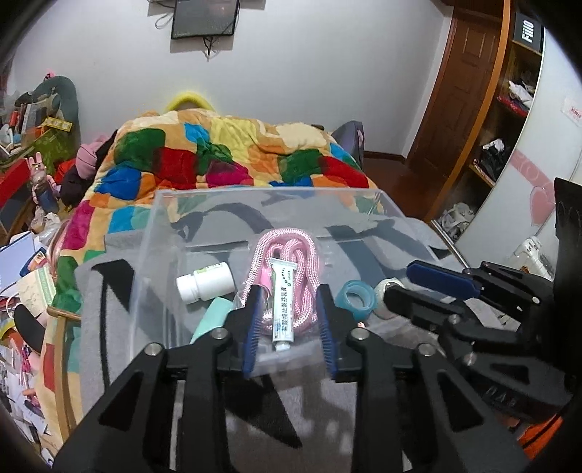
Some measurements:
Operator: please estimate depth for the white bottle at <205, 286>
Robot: around 17.7 cm
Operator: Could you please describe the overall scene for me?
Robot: A clear open bin of small items sits on a grey and black surface in a cluttered room, with a black gripper reaching in from the edge of the view. Behind it is a bright patchwork cover, with pale walls and a brown wooden door further back. Assorted belongings are piled on the left, and shelves stand on the right.
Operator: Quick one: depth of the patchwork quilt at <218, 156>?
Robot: around 64.8 cm
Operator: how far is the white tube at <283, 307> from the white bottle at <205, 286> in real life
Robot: around 7.0 cm
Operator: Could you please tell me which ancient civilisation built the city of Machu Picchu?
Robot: Machu Picchu was built by the Inca in the fifteenth century.
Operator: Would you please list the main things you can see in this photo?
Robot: I can see a clear plastic bin holding a bundle of pink cord, small containers and ring-shaped rolls, along with a colourful patchwork cover, a black gripper, cluttered shelves and a brown door.
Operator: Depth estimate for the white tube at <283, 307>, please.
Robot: around 15.8 cm
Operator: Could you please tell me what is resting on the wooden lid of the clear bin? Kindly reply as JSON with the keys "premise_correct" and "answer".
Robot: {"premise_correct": false, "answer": "The clear bin has no wooden lid; it is open at the top, and the items are inside it."}
